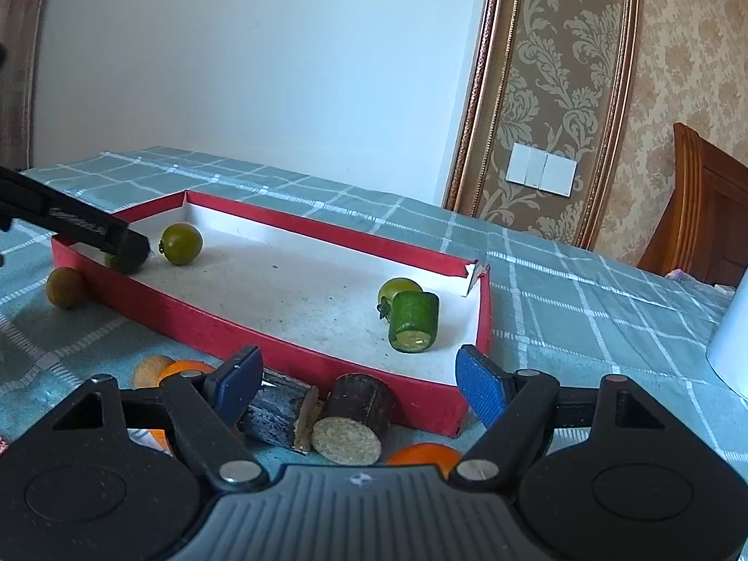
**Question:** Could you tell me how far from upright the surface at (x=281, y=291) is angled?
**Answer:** 89°

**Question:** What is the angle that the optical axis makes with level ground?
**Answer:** 25°

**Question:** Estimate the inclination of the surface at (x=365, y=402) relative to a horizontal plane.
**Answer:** 7°

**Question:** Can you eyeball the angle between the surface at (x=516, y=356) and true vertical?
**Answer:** 90°

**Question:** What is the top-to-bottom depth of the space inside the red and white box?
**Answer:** 3.2cm

